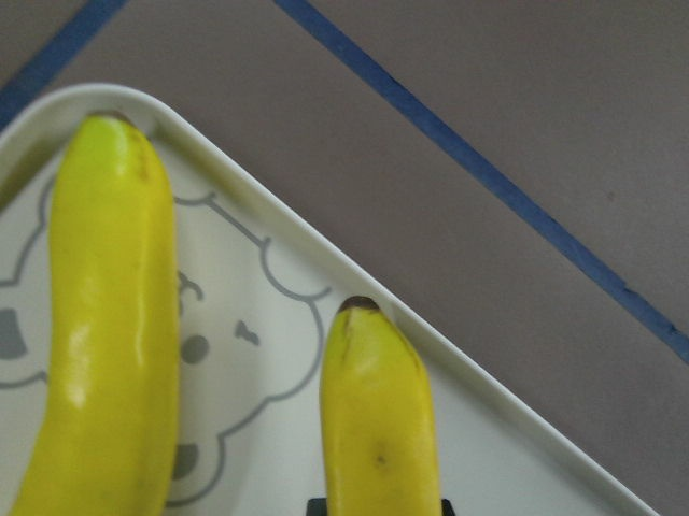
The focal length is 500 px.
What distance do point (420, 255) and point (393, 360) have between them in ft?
0.239

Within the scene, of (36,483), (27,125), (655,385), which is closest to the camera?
(36,483)

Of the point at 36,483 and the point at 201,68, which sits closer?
the point at 36,483

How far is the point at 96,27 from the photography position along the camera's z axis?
0.177 meters

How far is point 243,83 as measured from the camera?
0.616 feet

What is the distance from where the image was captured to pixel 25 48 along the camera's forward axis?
0.171 meters

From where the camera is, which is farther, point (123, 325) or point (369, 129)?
point (369, 129)

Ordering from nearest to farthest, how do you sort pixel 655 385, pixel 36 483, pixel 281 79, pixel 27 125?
1. pixel 36 483
2. pixel 27 125
3. pixel 281 79
4. pixel 655 385

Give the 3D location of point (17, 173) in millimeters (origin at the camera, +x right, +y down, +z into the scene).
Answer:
(-109, -29, 166)

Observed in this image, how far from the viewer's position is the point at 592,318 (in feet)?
0.704

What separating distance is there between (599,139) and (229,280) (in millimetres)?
171

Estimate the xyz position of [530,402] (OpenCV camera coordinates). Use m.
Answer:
(0.076, 0.058, 0.205)

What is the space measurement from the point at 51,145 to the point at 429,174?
137 millimetres

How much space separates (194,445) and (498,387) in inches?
4.54

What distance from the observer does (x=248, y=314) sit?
0.180m

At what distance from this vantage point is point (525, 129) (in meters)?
0.214

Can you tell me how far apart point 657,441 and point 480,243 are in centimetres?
11.9

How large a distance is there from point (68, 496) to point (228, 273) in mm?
84

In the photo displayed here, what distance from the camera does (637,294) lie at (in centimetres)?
22.1

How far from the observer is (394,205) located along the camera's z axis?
19.8 centimetres

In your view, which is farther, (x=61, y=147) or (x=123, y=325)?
(x=61, y=147)

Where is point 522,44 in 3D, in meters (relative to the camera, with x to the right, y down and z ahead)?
(0.077, -0.094, 0.216)

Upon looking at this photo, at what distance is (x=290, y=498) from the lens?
17.8cm
